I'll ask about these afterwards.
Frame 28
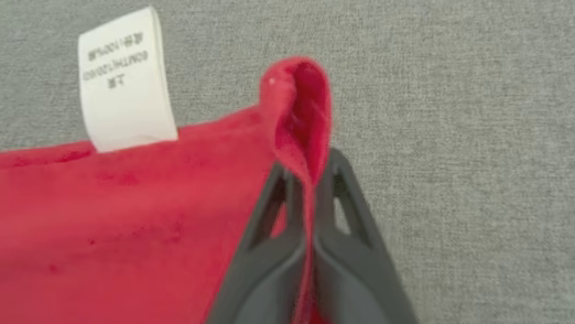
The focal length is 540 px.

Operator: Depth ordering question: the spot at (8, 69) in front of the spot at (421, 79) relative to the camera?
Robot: nope
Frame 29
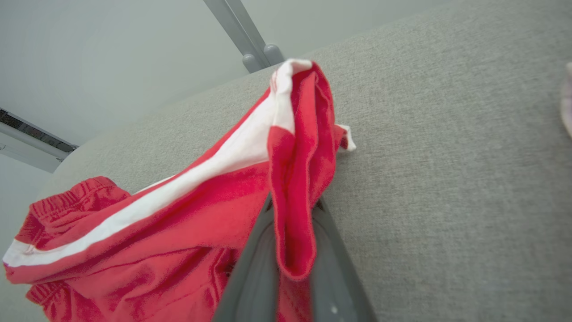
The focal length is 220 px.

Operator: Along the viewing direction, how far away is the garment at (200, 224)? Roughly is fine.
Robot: around 13 cm
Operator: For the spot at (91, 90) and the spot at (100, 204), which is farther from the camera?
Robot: the spot at (91, 90)
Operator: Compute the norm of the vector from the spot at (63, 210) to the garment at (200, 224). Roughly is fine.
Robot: around 16 cm
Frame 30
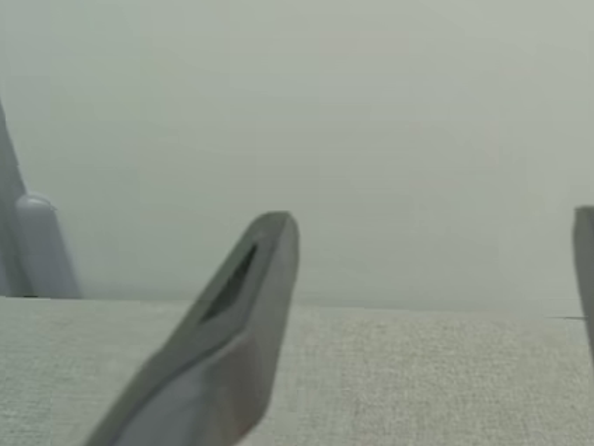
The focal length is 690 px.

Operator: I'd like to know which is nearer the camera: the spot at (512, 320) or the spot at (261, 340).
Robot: the spot at (261, 340)
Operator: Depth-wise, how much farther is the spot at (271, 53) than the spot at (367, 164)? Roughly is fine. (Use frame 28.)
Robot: around 4 cm
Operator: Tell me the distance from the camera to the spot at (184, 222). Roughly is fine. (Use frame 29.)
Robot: around 13 cm
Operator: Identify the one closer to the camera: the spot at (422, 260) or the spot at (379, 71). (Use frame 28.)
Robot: the spot at (422, 260)
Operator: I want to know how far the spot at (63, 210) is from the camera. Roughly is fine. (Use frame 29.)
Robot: around 19 cm
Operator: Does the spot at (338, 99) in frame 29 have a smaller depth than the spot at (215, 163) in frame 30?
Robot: yep
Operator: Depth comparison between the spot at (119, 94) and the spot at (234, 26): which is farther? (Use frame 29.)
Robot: the spot at (119, 94)
